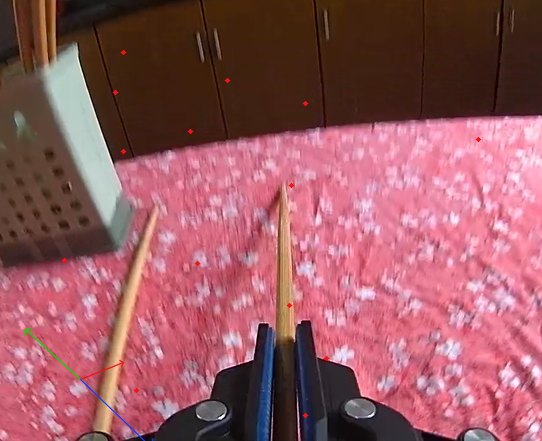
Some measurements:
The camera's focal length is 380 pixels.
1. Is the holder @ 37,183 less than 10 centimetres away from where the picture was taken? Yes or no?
no
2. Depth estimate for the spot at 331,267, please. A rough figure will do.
around 23 centimetres
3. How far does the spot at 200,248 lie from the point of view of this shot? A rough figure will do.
around 26 centimetres
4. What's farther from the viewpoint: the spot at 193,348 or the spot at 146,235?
the spot at 146,235
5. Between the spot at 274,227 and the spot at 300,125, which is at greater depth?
the spot at 300,125
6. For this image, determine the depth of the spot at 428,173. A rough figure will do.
around 30 centimetres
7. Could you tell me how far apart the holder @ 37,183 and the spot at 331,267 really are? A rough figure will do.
around 20 centimetres
